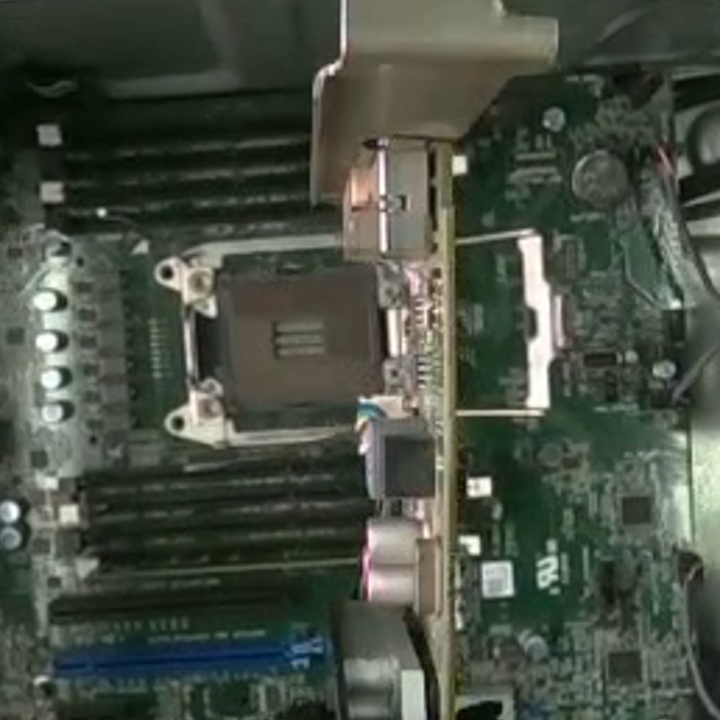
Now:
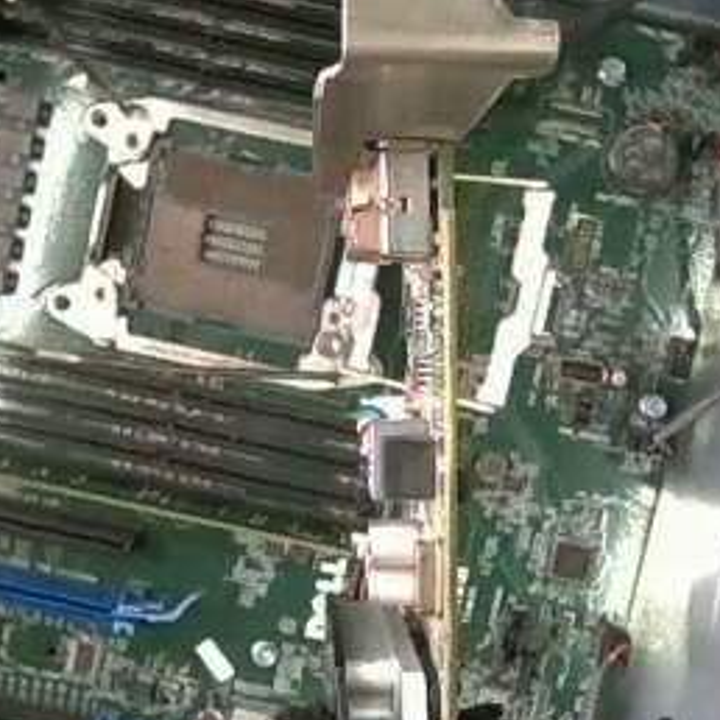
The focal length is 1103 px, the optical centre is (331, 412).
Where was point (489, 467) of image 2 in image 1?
[550, 454]
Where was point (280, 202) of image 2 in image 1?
[325, 295]
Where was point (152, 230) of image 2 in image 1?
[232, 346]
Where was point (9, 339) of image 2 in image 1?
[145, 463]
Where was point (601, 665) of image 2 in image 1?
[683, 586]
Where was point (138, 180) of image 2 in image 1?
[210, 310]
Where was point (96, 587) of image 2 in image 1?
[267, 638]
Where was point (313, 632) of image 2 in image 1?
hidden
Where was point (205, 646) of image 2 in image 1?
hidden
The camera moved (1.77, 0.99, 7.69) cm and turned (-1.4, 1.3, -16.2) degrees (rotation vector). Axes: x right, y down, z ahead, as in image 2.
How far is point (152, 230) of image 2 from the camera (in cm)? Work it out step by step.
Same point in image 1: (232, 346)
Lens distortion: small
With the camera's turn undone = (232, 346) rotated by (1.4, -1.3, 16.2) degrees = (233, 290)
Disparity in x = 233 - 152 = 81 px
Pixels from centre = 233 - 331 = -98 px
Depth = (focal length · move right - pixels from centre · move ahead) / disparity = (1103 · 1.77 - (-98) · 7.69) / 81 = (1952.31 - (-753.62)) / 81 = 2705.93 / 81 = 33.4 cm
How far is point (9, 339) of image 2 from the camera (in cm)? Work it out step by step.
Same point in image 1: (145, 463)
Lens distortion: small
With the camera's turn undone = (145, 463) rotated by (1.4, -1.3, 16.2) degrees = (116, 379)
Disparity in x = 116 - 9 = 107 px
Pixels from centre = 116 - 331 = -215 px
Depth = (focal length · move right - pixels from centre · move ahead) / disparity = (1103 · 1.77 - (-215) · 7.69) / 107 = (1952.31 - (-1653.35)) / 107 = 3605.66 / 107 = 33.7 cm
